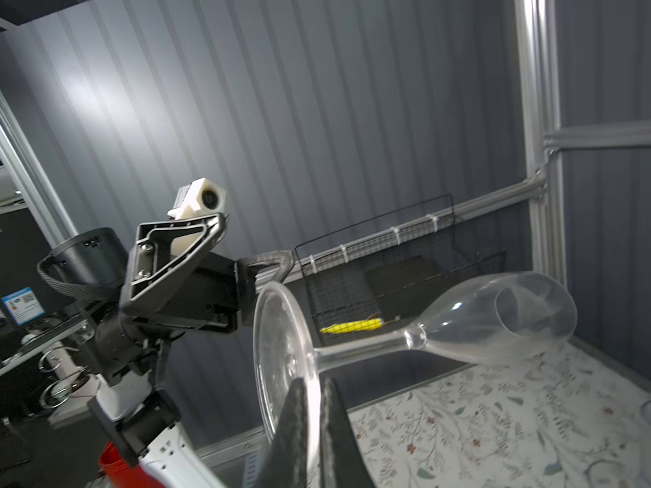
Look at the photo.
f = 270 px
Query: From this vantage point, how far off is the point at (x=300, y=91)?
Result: 54.0 cm.
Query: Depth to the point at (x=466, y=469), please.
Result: 52.6 cm.
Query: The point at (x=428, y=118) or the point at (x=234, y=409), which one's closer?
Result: The point at (x=428, y=118).
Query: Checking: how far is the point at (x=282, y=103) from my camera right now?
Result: 54.1 cm.
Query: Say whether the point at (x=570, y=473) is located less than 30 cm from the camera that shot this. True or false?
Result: False.
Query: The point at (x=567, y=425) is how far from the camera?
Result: 54.7 cm.
